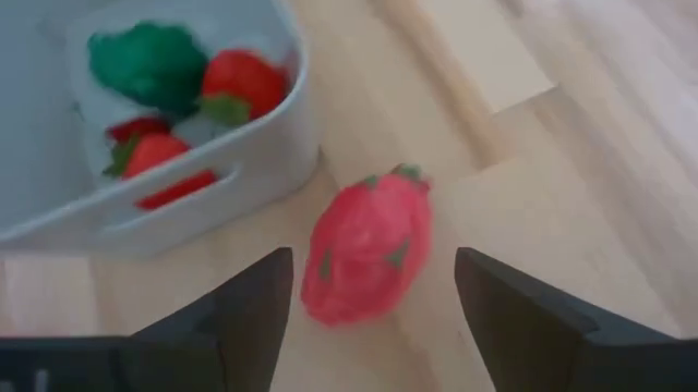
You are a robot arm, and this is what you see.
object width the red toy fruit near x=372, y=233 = 4.7cm
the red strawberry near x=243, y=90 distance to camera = 16.9cm
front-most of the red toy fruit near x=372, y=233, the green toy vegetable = The red toy fruit
